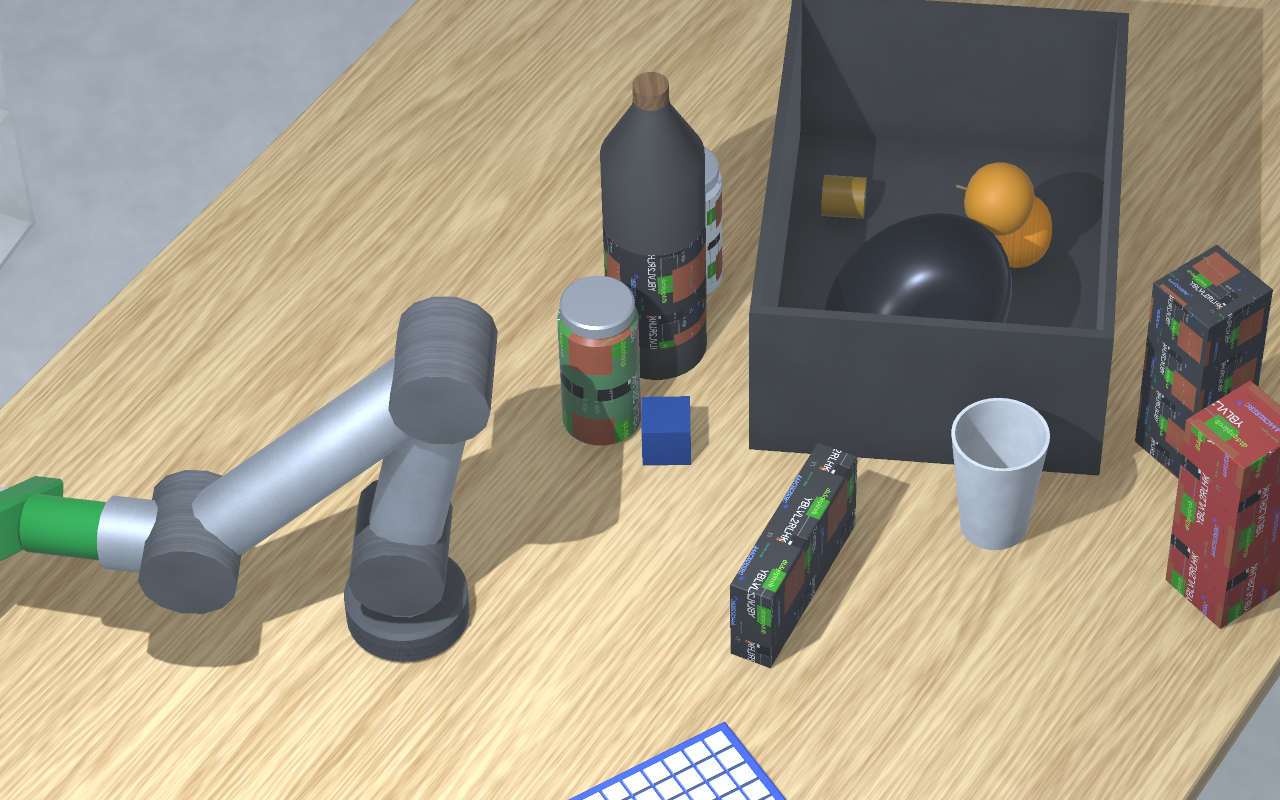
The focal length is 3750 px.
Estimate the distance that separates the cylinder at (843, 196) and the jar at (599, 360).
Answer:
About 0.36 m.
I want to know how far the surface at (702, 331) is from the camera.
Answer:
About 3.27 m.
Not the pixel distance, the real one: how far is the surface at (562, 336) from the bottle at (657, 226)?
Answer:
About 0.12 m.
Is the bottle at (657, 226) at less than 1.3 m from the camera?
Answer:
No.
